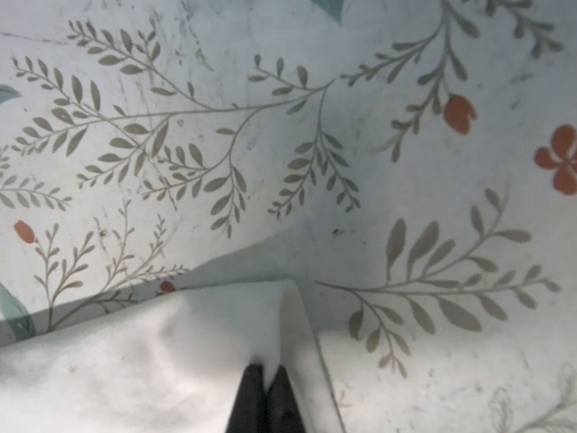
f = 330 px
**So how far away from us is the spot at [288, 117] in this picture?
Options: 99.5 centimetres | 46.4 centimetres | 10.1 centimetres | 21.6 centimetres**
10.1 centimetres

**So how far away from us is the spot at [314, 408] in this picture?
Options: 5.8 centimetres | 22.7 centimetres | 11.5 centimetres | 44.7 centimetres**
11.5 centimetres

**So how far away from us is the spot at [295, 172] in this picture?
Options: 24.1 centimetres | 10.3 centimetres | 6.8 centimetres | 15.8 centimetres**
10.3 centimetres

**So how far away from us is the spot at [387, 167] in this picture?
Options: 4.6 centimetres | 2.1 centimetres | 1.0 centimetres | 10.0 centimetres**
10.0 centimetres

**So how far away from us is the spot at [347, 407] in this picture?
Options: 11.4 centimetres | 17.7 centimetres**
11.4 centimetres

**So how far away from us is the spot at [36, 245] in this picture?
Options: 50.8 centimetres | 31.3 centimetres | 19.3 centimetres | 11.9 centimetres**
11.9 centimetres

